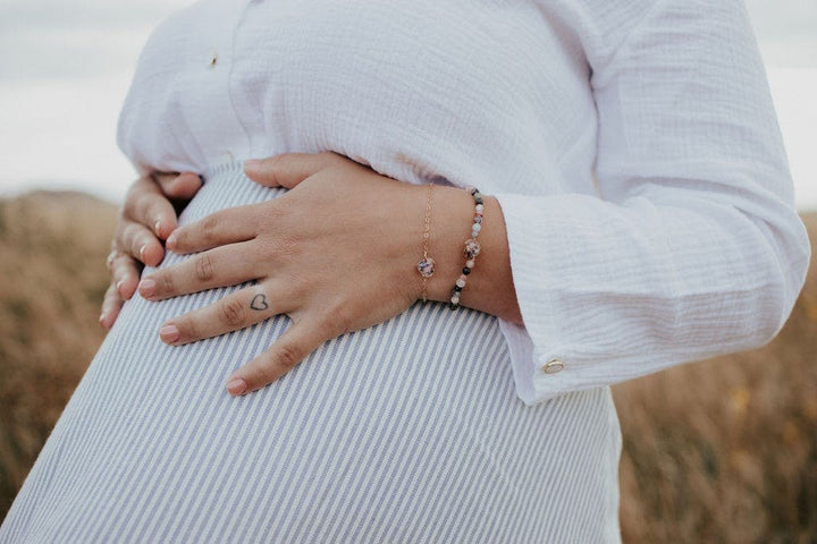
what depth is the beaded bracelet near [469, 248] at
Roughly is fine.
Maybe 51 centimeters.
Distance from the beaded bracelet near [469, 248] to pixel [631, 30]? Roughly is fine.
Around 16 centimeters.
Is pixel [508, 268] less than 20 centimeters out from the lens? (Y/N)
N
